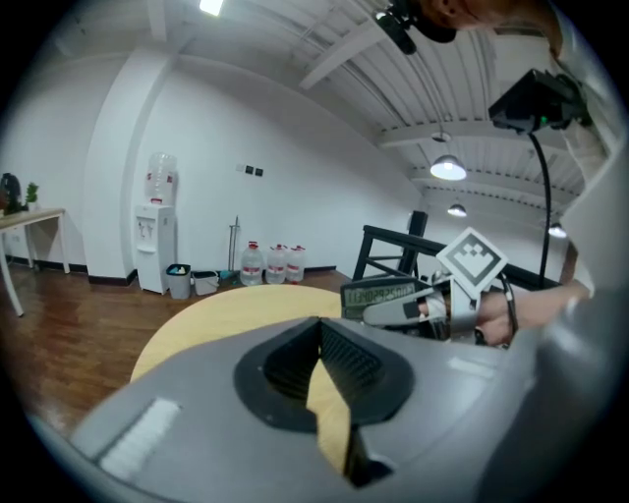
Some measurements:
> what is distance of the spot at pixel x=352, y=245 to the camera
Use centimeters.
I'd say 288 cm.
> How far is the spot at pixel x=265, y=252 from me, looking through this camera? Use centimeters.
Somewhere near 190 cm.
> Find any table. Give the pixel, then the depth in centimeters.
x=217, y=315, 28 cm
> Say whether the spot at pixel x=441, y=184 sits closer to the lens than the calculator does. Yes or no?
No.
